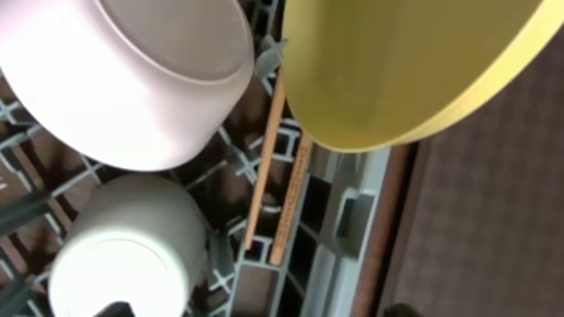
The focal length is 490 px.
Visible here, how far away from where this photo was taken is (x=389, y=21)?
218 mm

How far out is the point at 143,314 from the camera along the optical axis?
0.636 ft

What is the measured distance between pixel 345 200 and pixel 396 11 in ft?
0.296

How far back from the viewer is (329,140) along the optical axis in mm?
213

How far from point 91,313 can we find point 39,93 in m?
0.090

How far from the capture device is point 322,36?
0.256 meters

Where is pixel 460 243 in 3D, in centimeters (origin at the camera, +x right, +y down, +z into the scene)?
(11.9, 5.7, 33.1)

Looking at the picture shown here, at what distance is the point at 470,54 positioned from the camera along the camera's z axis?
0.502ft

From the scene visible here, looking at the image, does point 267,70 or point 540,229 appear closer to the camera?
point 267,70

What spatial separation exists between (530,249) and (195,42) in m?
0.272

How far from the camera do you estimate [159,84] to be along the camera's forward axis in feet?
0.595

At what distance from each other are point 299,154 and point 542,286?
0.199m

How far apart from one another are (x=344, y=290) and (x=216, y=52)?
0.120 meters

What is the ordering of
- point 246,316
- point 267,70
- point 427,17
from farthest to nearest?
point 246,316, point 267,70, point 427,17

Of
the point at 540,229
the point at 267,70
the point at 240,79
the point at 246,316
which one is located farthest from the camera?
the point at 540,229

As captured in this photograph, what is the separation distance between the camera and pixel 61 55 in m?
0.174

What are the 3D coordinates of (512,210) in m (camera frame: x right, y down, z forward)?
(0.155, 0.035, 0.336)

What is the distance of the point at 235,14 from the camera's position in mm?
230

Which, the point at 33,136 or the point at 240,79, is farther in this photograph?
the point at 33,136

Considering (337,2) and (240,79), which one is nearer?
(240,79)

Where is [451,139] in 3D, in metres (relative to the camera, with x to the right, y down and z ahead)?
(0.111, -0.013, 0.325)

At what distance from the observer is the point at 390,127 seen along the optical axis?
180mm

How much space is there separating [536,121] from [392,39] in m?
0.176
